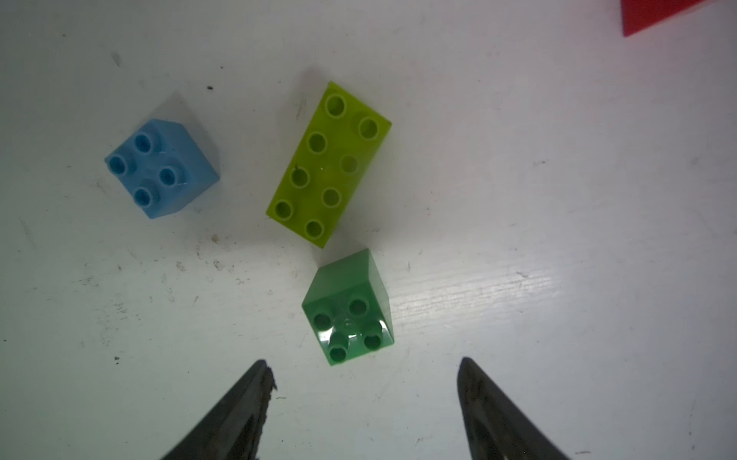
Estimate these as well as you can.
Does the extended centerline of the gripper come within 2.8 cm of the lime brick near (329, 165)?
no
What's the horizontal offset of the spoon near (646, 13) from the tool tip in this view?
To be in line with the spoon near (646, 13), the fingertips should slide 12 cm right.
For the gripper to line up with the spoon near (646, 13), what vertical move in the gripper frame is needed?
The vertical component of the spoon near (646, 13)'s offset from the gripper axis, in the wrist image, is 11 cm up.
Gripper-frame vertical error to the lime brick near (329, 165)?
For the arm to point straight at the lime brick near (329, 165), its up/down shift in the gripper's frame is 6 cm up.
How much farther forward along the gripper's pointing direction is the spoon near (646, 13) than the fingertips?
For the fingertips to be even with the spoon near (646, 13), the arm must advance 7 cm.
